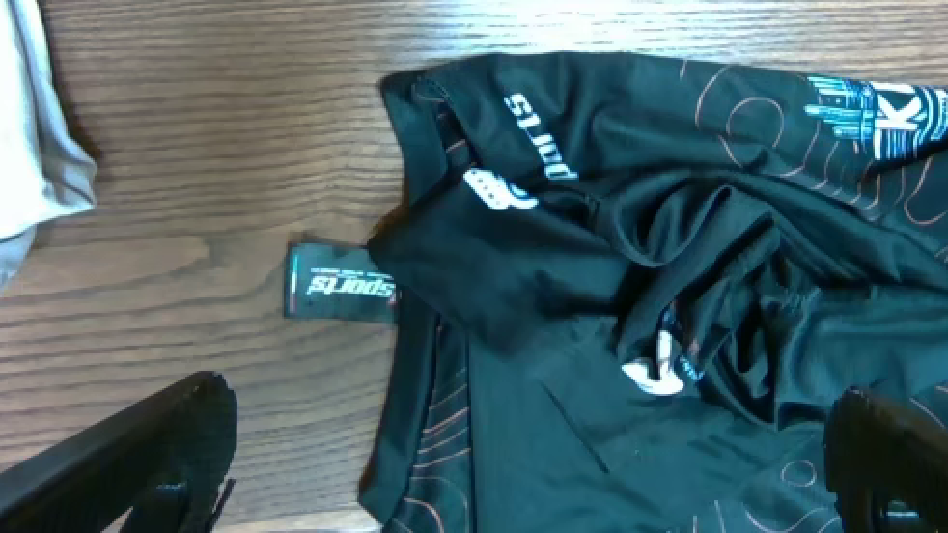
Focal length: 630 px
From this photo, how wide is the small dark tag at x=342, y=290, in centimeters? 4.0 cm
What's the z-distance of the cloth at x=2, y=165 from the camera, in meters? 0.189 m
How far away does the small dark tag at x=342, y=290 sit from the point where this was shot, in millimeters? 245 mm
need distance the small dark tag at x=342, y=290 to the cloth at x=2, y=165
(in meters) 0.114 m
